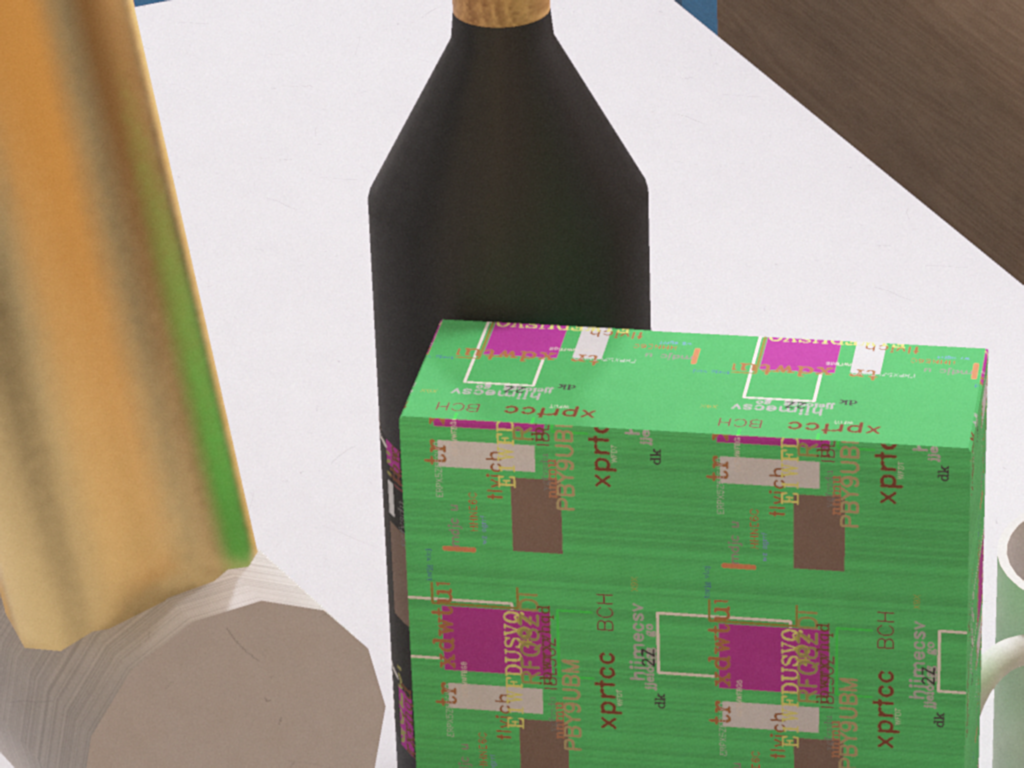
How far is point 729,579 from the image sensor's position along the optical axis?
1.259 m

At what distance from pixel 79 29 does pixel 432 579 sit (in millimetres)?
274

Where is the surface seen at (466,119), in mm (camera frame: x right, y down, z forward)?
(-14, -80, 1304)

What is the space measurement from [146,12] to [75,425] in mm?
992

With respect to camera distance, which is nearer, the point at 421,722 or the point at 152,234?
the point at 152,234

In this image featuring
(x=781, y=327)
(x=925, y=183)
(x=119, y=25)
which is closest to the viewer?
(x=119, y=25)

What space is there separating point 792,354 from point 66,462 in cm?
26.1

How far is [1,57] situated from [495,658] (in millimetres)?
308

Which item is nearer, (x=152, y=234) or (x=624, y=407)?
(x=152, y=234)

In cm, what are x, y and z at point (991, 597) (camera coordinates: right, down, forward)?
(17.5, 7.8, 156.6)

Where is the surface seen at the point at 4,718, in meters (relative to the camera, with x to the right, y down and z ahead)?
(-0.139, 0.092, 1.172)

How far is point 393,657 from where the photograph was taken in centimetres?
140.7

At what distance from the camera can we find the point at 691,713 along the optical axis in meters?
1.283

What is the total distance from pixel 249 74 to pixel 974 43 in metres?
0.338

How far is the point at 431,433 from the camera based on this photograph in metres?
1.253

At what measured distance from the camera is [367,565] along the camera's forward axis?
1.601 meters

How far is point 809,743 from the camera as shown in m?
1.280

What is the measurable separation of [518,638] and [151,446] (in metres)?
0.197

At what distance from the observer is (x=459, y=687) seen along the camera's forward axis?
129.3 cm

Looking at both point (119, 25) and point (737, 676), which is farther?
point (737, 676)

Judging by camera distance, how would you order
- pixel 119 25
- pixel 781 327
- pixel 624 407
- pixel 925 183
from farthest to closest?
1. pixel 925 183
2. pixel 781 327
3. pixel 624 407
4. pixel 119 25

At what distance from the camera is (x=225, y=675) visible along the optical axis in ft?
3.749

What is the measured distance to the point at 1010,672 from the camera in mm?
1388
